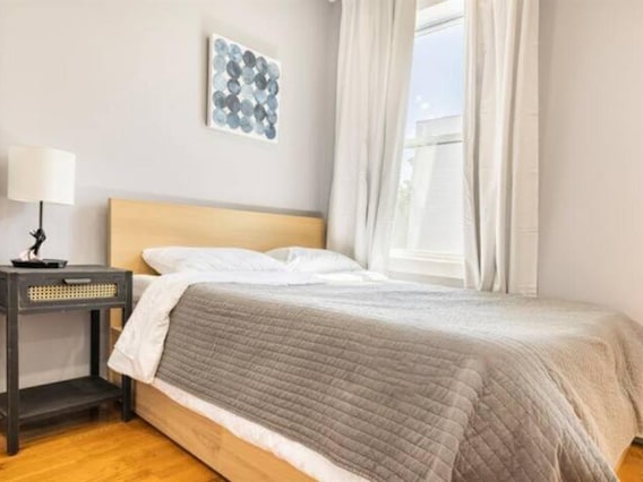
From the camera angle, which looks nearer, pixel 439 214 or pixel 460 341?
pixel 460 341

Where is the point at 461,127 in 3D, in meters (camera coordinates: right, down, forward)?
(0.89, -0.72, 2.79)

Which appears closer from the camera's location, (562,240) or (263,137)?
(562,240)

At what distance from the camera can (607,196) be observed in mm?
2164

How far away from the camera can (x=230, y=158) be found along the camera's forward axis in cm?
281

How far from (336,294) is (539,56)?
1759 mm

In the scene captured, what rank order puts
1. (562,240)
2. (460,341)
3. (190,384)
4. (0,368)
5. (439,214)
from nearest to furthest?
(460,341) < (190,384) < (0,368) < (562,240) < (439,214)

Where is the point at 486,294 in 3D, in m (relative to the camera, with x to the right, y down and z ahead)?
(0.79, 0.26, 2.12)

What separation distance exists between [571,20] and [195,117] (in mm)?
2110

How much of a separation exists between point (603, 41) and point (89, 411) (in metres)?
3.06

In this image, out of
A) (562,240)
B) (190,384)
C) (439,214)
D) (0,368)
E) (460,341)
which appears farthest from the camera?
(439,214)

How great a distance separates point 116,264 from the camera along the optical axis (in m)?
2.24

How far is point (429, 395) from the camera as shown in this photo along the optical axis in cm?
98

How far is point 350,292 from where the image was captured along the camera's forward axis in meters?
1.84

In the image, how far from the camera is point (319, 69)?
337 cm

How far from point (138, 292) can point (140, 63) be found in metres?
1.23

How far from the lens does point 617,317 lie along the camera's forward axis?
5.86 ft

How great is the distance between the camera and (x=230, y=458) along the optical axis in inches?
58.5

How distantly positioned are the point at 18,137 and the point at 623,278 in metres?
2.89

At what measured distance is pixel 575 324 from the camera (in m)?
1.48

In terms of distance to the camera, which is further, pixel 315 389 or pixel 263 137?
pixel 263 137

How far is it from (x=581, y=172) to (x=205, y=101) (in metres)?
2.12

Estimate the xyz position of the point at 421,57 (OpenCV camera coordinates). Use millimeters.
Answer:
(695, -1275, 3053)
